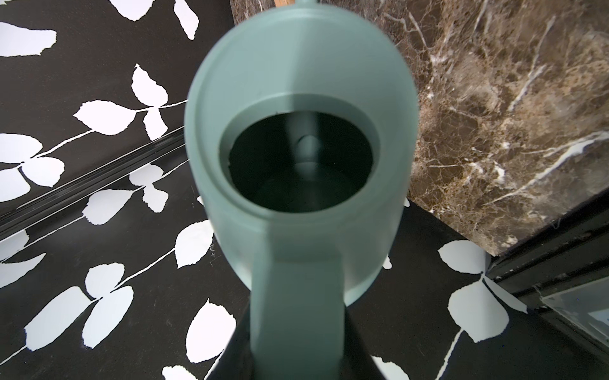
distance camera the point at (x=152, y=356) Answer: 0.322m or so.
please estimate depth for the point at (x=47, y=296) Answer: 0.380m or so.
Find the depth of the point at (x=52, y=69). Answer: Estimated at 0.396m.
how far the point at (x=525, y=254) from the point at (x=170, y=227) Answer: I get 0.623m.
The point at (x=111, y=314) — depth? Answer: Depth: 0.359m.
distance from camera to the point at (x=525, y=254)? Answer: 0.312m, roughly.
